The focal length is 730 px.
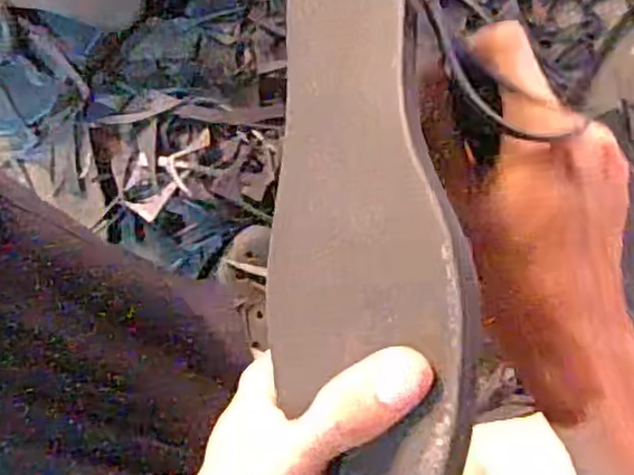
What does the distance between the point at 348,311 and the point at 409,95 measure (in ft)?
0.288

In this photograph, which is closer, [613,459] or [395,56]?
[395,56]

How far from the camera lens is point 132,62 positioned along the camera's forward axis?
0.669m

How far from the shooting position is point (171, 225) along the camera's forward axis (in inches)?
25.26

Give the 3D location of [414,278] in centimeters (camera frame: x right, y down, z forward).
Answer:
(3.3, 1.4, 26.2)

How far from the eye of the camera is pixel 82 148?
0.671 metres

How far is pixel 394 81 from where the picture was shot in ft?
0.955

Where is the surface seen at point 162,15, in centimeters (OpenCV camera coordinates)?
(-14.6, -21.0, 66.5)

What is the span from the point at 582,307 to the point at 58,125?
0.517 m

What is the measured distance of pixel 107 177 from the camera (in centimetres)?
66.9

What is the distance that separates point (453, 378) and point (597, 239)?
0.118 m

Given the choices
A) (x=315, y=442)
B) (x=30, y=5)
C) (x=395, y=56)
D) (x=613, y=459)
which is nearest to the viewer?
(x=315, y=442)

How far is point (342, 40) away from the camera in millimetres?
309

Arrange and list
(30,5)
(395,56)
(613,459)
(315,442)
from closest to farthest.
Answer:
1. (315,442)
2. (395,56)
3. (613,459)
4. (30,5)

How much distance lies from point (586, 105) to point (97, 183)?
1.490 ft

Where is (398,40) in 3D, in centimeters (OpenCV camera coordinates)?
(3.2, -8.0, 29.5)

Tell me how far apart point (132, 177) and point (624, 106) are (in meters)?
0.446

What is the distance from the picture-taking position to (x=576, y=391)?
0.327 m

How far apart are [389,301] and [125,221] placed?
0.443m

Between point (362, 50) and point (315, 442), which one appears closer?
point (315, 442)

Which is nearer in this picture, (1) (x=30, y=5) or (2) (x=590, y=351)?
(2) (x=590, y=351)

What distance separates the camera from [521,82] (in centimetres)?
31.9

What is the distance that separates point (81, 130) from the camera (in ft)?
2.198
